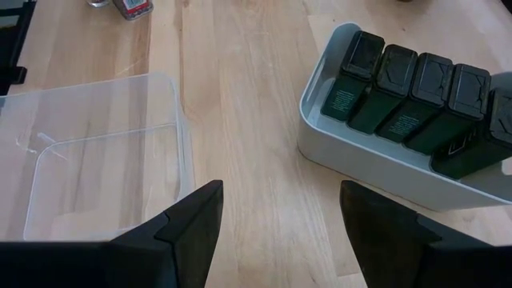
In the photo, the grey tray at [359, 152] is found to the right of the gripper.
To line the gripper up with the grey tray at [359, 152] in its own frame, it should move 0.08 metres to the right and 0.03 metres down.
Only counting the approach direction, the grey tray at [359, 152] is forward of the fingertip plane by 0.11 metres.
